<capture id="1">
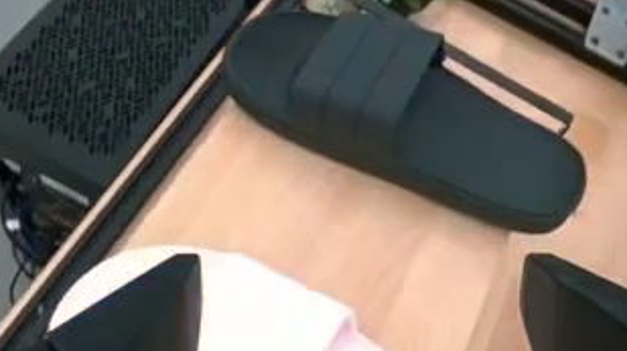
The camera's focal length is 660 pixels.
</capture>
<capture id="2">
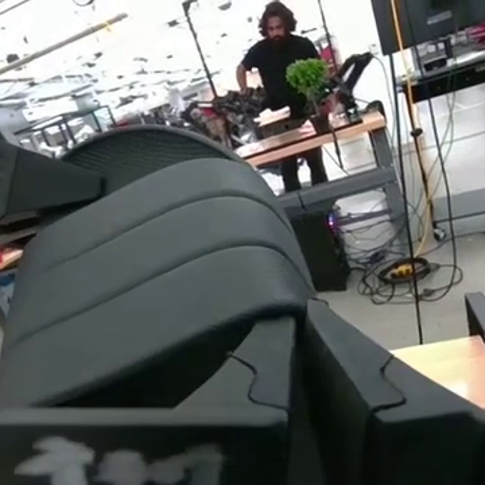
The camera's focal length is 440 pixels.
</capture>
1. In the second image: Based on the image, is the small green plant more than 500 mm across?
no
